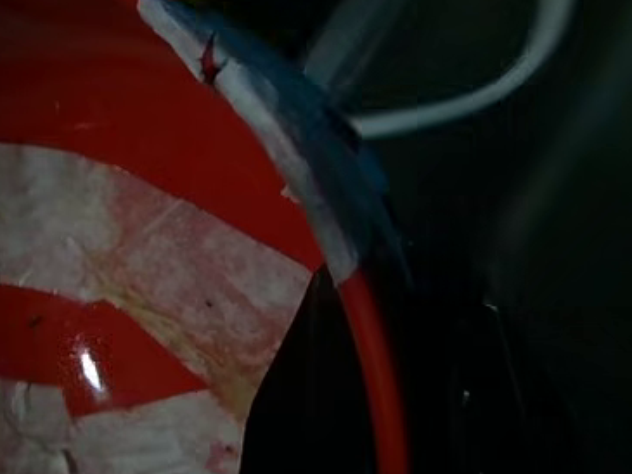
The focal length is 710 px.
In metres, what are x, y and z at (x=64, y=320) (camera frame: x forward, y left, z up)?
(0.156, 0.055, -0.018)

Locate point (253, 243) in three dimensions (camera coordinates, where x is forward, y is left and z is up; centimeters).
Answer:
(13.4, 1.2, -0.1)

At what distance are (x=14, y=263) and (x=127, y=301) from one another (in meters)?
0.026

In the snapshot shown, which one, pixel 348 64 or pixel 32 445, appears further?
pixel 348 64

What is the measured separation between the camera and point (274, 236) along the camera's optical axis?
0.131 m

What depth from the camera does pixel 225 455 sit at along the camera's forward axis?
0.148 meters

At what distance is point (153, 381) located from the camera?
153mm

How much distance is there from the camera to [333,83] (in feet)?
1.279

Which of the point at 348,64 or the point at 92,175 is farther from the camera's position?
the point at 348,64

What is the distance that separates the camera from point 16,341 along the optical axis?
0.513 feet

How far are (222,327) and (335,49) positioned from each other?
0.913 ft

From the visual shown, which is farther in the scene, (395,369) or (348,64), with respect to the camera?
(348,64)

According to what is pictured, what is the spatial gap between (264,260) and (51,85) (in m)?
0.051

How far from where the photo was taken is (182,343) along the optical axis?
0.489 ft

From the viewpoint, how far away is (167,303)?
14.8cm

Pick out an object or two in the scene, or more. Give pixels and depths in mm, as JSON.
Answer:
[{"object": "red bowl", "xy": [14, 270], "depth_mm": 152}]

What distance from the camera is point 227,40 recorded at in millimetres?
72

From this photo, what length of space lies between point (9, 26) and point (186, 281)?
60 millimetres
